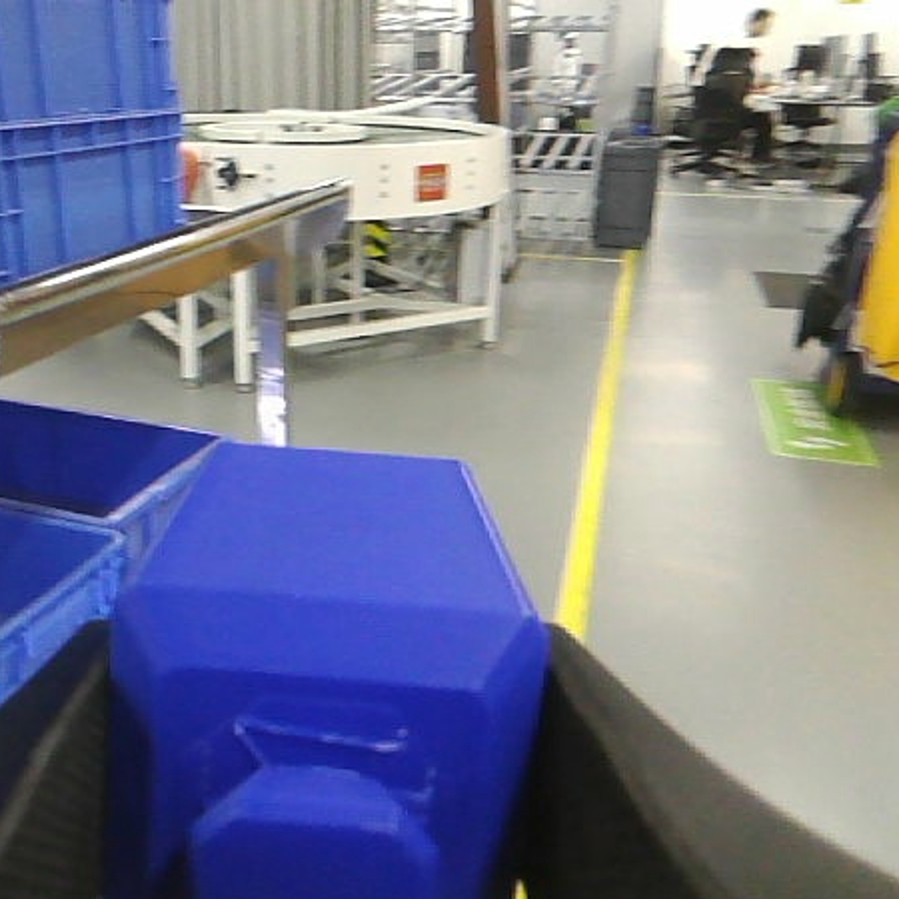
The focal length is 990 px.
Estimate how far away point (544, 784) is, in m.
0.11
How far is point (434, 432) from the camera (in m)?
3.14
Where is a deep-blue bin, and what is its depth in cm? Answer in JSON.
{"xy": [330, 650], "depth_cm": 9.7}
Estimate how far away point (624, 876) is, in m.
0.08
